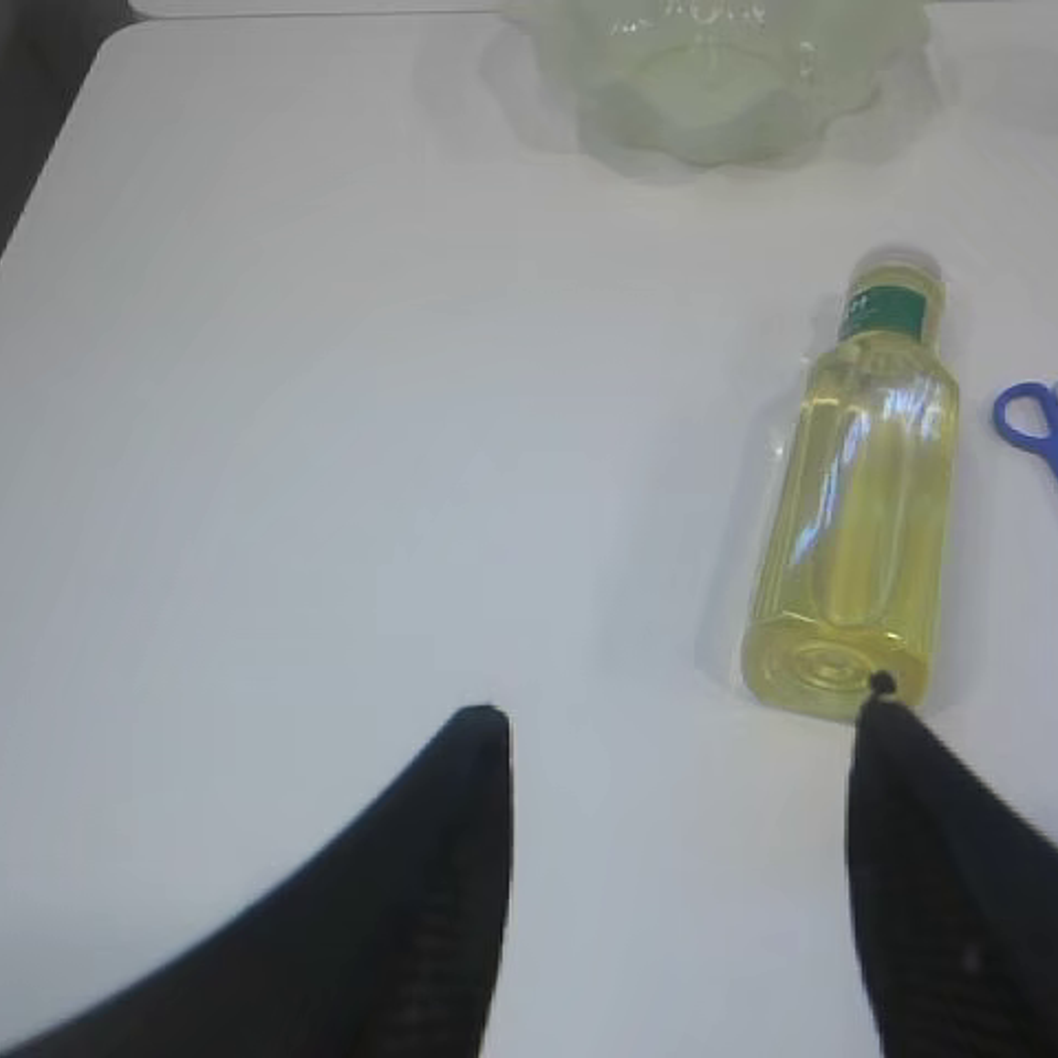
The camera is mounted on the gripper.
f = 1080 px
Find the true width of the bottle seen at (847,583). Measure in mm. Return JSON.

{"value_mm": 58}

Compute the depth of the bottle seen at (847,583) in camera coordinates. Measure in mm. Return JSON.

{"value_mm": 354}

